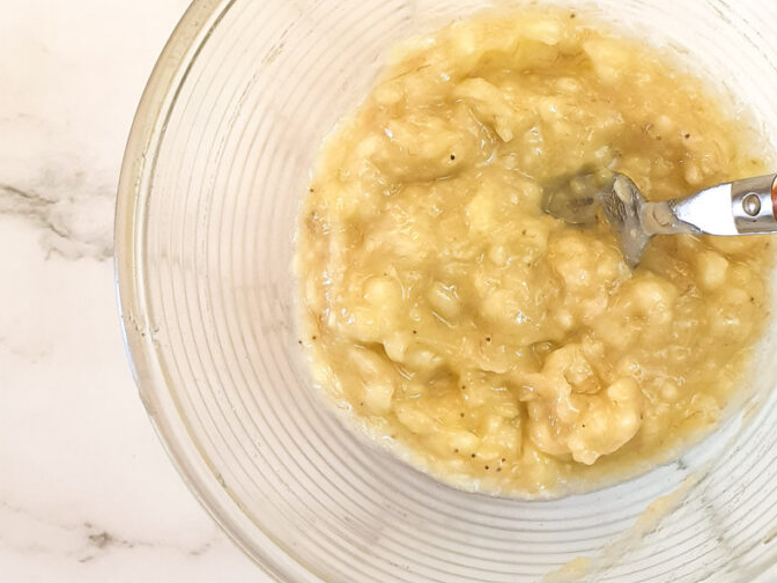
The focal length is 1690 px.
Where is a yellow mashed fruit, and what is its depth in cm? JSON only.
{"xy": [517, 277], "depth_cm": 42.7}
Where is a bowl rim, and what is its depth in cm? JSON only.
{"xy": [162, 389], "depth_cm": 41.5}
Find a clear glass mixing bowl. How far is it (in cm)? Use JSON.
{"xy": [330, 56], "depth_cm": 45.1}
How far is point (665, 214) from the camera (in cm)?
41.8
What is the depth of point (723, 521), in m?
0.437
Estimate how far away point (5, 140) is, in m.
0.474
